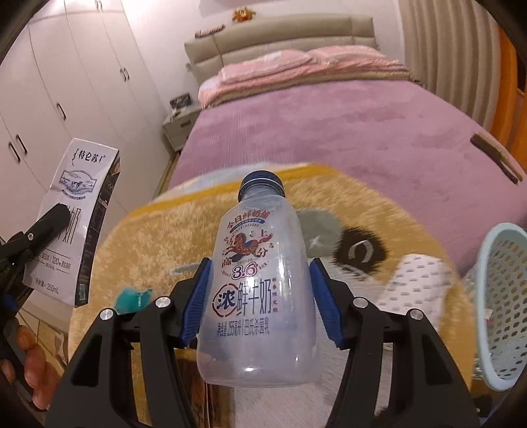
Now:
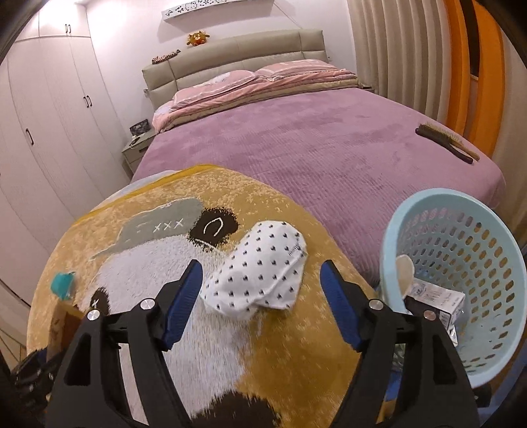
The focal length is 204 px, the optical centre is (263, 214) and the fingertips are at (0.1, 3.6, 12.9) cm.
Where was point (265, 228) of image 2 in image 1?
[426, 263]
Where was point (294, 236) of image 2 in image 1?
[449, 274]
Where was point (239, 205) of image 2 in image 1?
[382, 228]
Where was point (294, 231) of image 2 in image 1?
[448, 270]
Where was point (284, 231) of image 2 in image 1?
[445, 270]
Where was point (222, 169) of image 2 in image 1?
[346, 177]
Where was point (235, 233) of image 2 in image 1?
[386, 261]
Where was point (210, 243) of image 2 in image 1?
[363, 271]
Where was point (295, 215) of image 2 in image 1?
[434, 246]
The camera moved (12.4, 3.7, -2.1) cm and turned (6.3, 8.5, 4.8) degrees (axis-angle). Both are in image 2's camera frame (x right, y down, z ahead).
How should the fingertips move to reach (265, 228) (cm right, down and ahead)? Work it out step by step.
In image 1: (426, 263)
Lens distortion: too large to triangulate
Depth by eye ≈ 16.6 cm
Right of the camera = (x - centre x) · depth / focal length = (265 - 263) · 16.6 / 204 = 0.2 cm
Down from the camera = (y - centre y) · depth / focal length = (228 - 214) · 16.6 / 204 = 1.1 cm
From the fingertips = (right, down, depth) - fingertips = (0.2, 1.1, 16.6) - (0.1, 3.6, 12.9) = (0.1, -2.5, 3.7) cm
Between the fingers? no
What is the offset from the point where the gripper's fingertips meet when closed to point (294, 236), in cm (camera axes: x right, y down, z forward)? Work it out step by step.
In image 1: (449, 274)
Lens distortion: too large to triangulate
Depth by eye ≈ 15.6 cm
Right of the camera = (x - centre x) · depth / focal length = (294 - 263) · 15.6 / 204 = 2.4 cm
Down from the camera = (y - centre y) · depth / focal length = (236 - 214) · 15.6 / 204 = 1.7 cm
From the fingertips = (right, down, depth) - fingertips = (2.4, 1.7, 15.6) - (0.1, 3.6, 12.9) = (2.3, -1.9, 2.7) cm
Between the fingers? no
